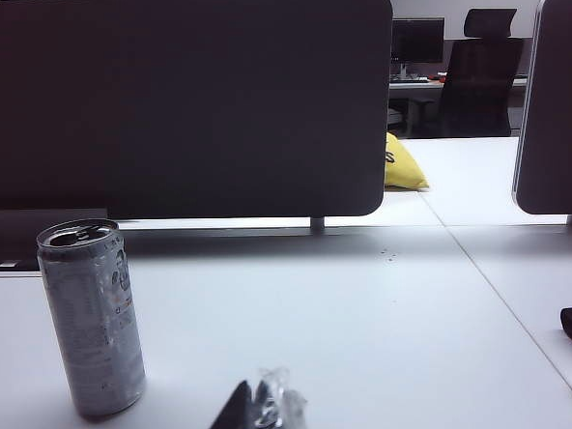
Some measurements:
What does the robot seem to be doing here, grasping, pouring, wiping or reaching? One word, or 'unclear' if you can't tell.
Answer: unclear
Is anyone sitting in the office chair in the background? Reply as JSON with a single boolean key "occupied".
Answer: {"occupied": false}
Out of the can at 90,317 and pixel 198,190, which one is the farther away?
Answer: Pixel 198,190.
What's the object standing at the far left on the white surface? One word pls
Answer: can
